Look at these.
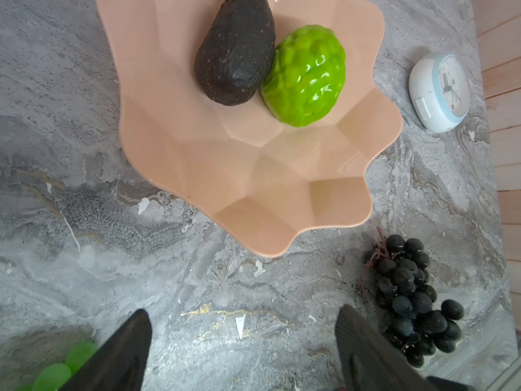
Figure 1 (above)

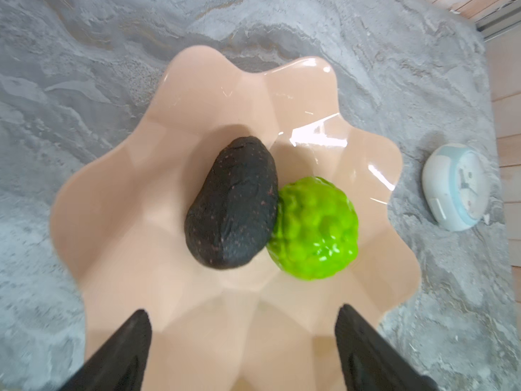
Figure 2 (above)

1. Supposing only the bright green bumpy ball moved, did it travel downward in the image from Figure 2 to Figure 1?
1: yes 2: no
2
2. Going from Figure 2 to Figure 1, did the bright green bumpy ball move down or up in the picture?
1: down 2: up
2
